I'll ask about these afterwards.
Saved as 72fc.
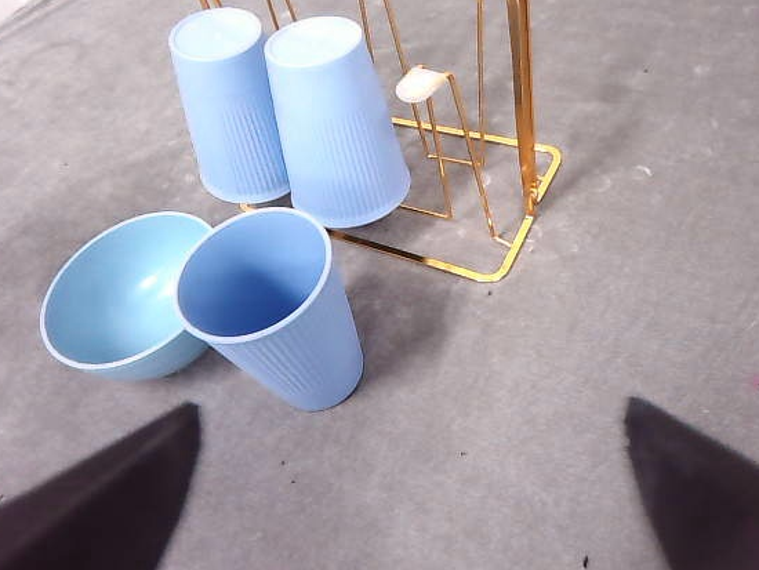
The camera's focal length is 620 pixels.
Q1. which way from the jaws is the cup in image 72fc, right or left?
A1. left

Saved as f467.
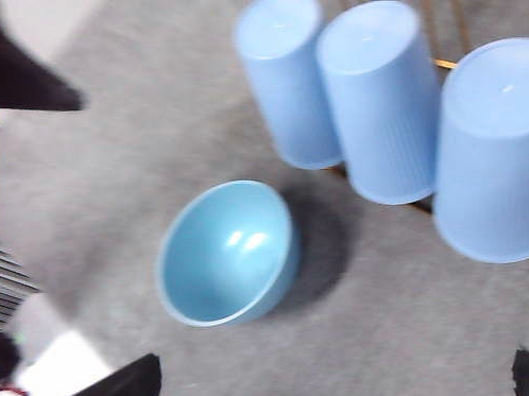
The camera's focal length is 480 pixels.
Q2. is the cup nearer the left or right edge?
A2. right

